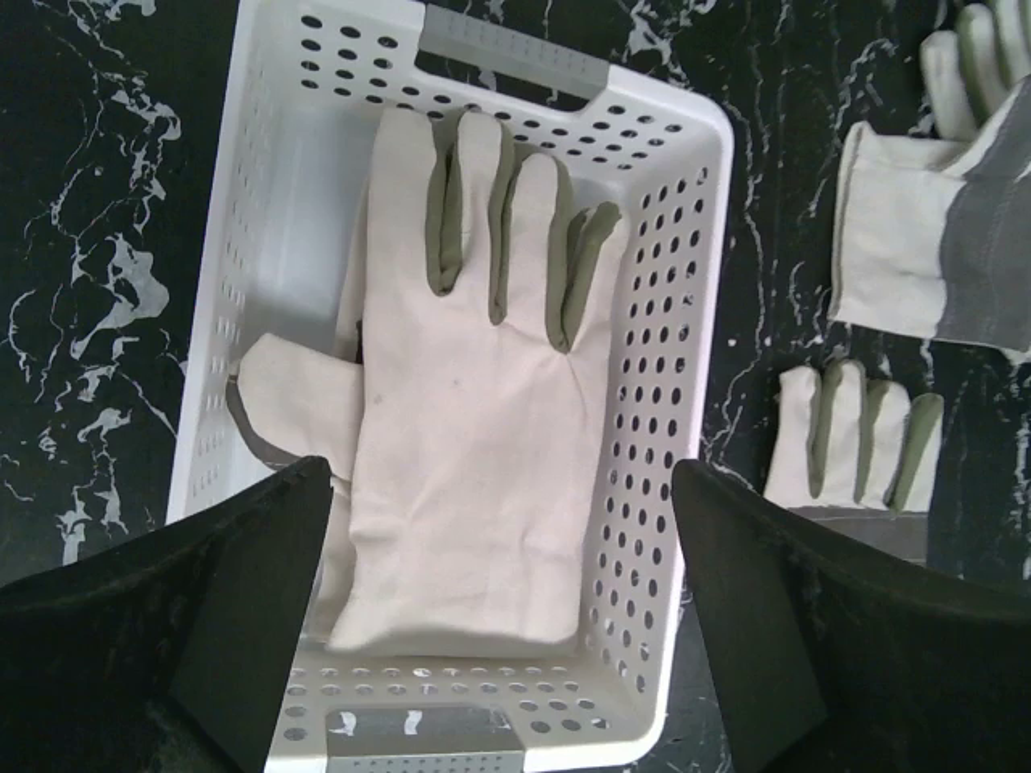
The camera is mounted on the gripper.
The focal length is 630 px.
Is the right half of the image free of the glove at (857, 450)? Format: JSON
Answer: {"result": "no"}
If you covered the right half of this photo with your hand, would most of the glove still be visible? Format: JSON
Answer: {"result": "no"}
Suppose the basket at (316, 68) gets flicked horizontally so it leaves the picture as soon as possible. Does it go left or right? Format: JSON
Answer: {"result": "left"}
